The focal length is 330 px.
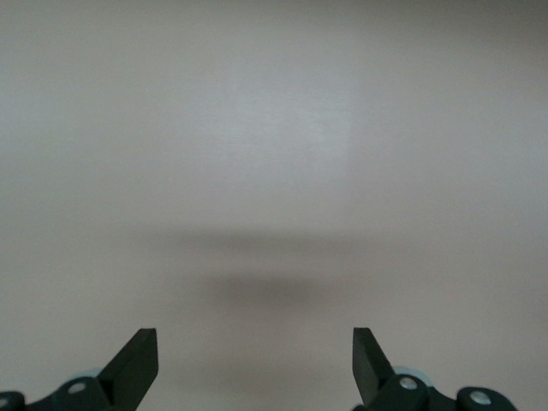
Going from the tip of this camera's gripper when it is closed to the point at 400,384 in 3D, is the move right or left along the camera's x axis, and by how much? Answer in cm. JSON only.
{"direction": "right", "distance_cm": 4.9}

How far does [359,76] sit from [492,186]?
26.6 centimetres

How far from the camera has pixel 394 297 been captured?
1.724 feet

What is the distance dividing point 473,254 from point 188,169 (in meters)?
0.463

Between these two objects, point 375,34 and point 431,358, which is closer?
point 375,34

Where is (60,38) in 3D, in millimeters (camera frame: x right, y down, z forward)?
(-320, -252, 486)

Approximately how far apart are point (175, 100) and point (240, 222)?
0.677 ft

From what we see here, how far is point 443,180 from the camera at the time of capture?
0.506m

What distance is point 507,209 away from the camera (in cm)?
51.0

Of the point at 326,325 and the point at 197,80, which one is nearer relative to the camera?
the point at 197,80

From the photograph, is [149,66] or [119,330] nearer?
[149,66]

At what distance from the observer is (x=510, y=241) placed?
0.516 meters

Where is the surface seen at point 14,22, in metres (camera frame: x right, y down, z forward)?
(-0.384, -0.273, 0.484)

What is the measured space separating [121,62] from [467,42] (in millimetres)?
514

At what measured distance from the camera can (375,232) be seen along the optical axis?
51.5 cm

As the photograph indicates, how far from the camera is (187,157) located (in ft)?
1.652

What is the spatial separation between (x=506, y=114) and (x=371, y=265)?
306mm

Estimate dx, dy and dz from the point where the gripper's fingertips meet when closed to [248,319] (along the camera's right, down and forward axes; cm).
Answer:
(-3.4, 11.5, 36.6)

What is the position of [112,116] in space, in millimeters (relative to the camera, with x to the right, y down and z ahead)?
(-248, -139, 498)

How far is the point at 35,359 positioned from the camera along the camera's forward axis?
0.538 m

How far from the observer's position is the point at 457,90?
0.492 metres

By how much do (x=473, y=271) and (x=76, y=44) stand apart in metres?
0.699

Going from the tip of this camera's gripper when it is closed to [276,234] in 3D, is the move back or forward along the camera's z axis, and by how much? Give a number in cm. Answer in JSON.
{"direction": "forward", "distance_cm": 35.1}

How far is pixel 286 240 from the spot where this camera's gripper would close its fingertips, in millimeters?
354

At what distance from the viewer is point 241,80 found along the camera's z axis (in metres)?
0.491
